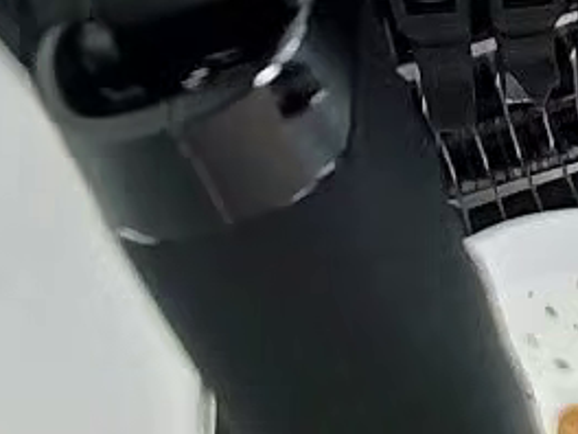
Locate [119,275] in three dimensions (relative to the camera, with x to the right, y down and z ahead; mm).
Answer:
(-85, 29, 381)

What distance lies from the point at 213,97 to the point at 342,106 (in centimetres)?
1.0

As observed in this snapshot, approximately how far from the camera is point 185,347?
0.07 m

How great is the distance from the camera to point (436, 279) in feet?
0.20

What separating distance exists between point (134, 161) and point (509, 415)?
47 mm

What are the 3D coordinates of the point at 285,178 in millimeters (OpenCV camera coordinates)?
(0, -3, 51)

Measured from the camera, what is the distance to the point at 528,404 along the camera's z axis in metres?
0.07

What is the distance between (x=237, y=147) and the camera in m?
0.05

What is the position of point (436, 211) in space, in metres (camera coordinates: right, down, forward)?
(0.014, 0.000, 0.061)

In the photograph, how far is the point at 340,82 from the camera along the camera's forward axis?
52 mm

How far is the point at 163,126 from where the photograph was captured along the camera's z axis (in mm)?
50

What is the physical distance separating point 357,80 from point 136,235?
21 millimetres

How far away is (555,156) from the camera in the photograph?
0.35 metres

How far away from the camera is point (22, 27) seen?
28.0 cm

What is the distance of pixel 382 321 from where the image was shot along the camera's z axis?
0.06 metres
